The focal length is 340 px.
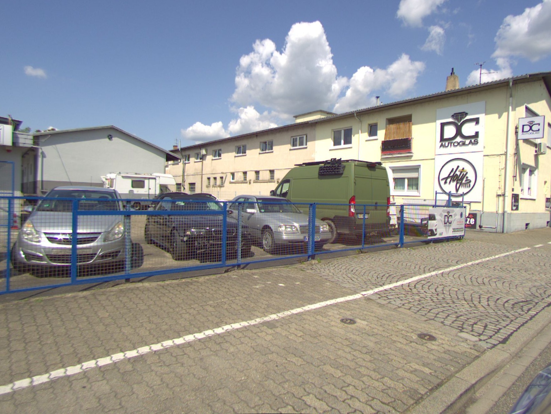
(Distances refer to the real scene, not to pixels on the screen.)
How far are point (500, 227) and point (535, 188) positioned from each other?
4.94 metres

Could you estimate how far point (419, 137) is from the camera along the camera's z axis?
20.2m

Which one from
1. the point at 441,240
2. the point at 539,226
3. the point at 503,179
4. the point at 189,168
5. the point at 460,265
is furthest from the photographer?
the point at 189,168

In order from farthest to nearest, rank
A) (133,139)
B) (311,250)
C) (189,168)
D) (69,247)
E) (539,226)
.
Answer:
(189,168) > (133,139) > (539,226) > (311,250) > (69,247)

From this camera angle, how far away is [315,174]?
11331 millimetres

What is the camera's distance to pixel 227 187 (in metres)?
36.3

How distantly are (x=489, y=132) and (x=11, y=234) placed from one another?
64.9ft

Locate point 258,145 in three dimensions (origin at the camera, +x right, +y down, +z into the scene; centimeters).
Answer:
(-161, -562, 3220)

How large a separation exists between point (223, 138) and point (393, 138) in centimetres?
1946

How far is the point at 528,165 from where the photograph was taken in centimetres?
1829

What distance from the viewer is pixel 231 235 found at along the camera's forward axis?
726cm

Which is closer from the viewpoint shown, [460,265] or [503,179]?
[460,265]

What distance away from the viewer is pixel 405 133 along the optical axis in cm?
2068

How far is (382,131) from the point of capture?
22.2 meters

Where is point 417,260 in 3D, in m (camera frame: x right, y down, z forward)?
(3.39, 1.22, 8.18)

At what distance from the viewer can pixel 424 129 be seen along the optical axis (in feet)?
65.6

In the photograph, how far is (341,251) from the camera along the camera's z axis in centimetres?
903

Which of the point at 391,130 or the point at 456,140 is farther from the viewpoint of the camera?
the point at 391,130

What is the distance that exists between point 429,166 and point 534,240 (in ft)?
23.3

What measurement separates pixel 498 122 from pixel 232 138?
79.9 feet

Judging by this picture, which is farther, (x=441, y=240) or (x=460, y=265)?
(x=441, y=240)

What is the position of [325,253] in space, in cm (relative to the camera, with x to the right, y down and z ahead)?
(128, 114, 872)

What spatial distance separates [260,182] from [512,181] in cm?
2015
